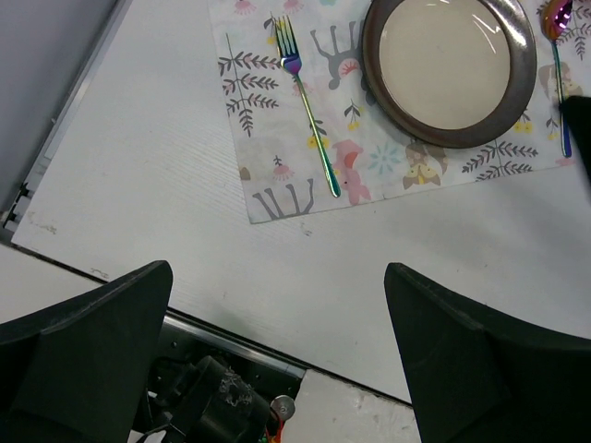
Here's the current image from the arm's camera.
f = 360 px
The printed placemat at <388, 157> sits 32.7 cm from the gripper's fingertips.
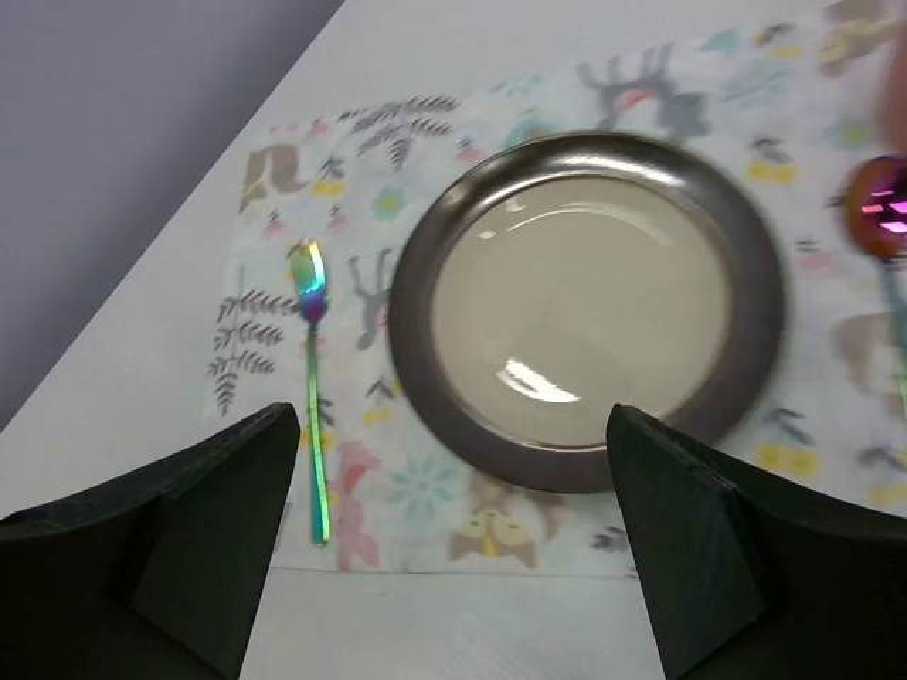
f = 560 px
The spoon at <886, 213> sits 29.2 cm from the gripper's fingertips.
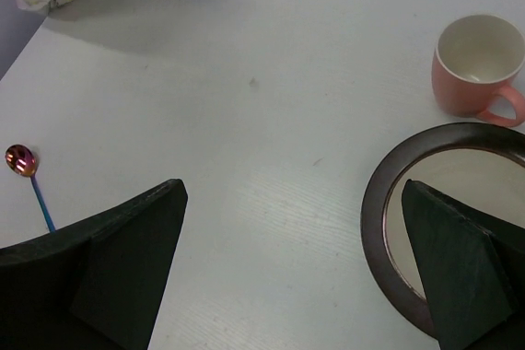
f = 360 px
The plate at <378, 192> sits 26.4 cm from the gripper's fingertips.
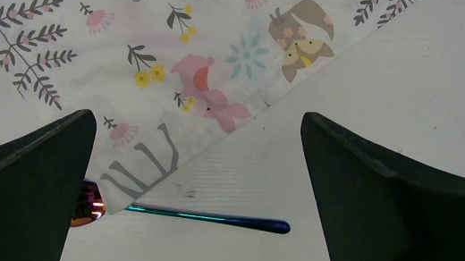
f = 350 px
The iridescent spoon at <215, 218> sits 18.6 cm from the gripper's fingertips.
